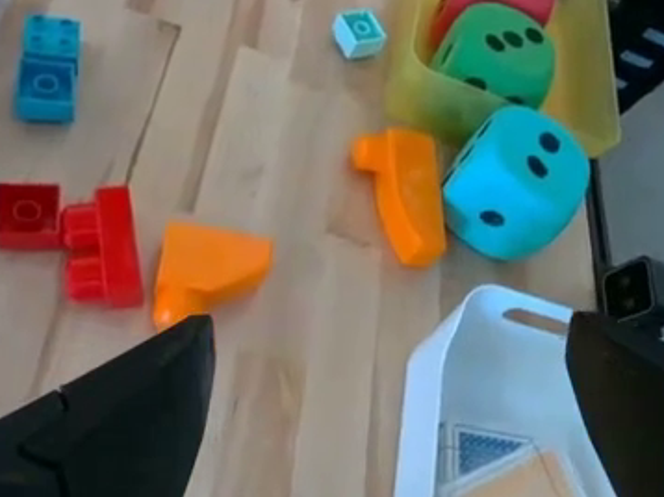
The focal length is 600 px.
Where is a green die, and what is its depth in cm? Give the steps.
Position in the image: (494, 52)
Edge pixels: (450, 28), (554, 73)
Size in pixels = sqrt((554 - 450)^2 + (73 - 28)^2) = 113 px
Real size ≈ 8.4 cm
Depth = focal length * real size / size in pixels = 600 * 8.4 / 113 = 44.6 cm
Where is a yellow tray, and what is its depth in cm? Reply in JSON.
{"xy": [433, 102], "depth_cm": 45.4}
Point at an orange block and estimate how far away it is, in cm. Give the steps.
Position in the image: (395, 152)
Edge pixels: (390, 128), (408, 264)
Size in pixels = sqrt((408 - 390)^2 + (264 - 128)^2) = 137 px
Real size ≈ 10.0 cm
Depth = focal length * real size / size in pixels = 600 * 10.0 / 137 = 43.8 cm
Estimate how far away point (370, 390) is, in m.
0.374
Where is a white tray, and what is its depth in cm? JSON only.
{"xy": [486, 371], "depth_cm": 39.1}
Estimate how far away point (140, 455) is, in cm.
7.6
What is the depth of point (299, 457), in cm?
34.1
